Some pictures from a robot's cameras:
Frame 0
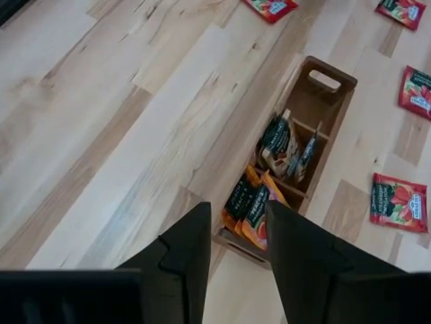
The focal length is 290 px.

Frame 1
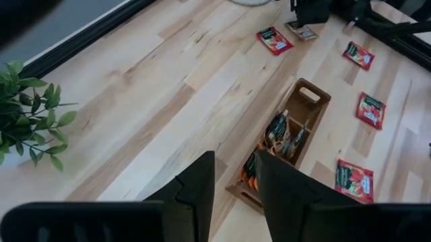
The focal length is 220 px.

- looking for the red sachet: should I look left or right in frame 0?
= right
